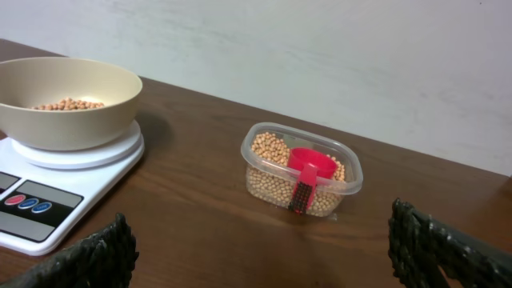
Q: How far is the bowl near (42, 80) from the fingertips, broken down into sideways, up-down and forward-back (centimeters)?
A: left 29.0, then up 0.3, then forward 28.0
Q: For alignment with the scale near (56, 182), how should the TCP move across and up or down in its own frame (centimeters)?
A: left 21.4, then down 8.3
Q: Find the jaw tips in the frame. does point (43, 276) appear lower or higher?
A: lower
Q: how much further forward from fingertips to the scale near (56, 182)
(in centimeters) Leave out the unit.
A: 16.1
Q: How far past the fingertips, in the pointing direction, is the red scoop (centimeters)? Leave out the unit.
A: 23.3
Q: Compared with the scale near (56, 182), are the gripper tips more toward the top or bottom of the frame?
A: bottom
